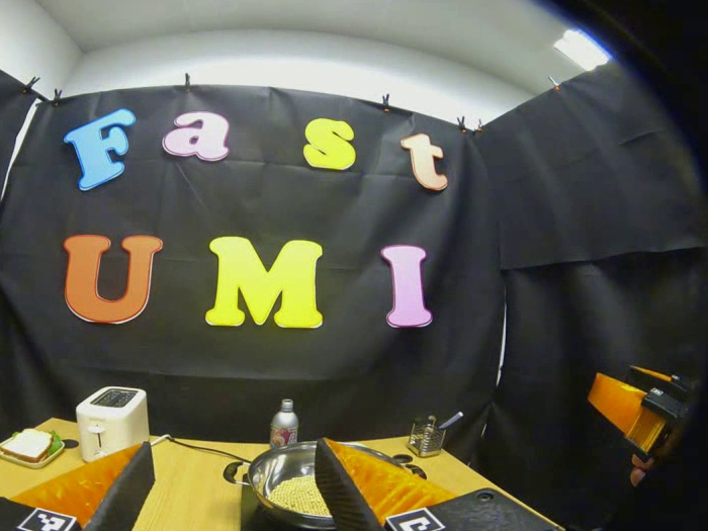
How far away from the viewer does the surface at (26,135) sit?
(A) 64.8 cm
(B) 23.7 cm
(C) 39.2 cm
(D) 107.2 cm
A
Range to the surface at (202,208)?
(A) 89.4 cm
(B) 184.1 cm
A
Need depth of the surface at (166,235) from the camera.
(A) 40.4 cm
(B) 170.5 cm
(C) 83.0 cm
C
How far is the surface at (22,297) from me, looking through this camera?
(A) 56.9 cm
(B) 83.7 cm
A
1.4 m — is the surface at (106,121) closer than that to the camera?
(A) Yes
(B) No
A
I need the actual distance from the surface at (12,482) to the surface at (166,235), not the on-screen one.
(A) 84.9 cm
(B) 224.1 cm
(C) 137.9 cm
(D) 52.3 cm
A
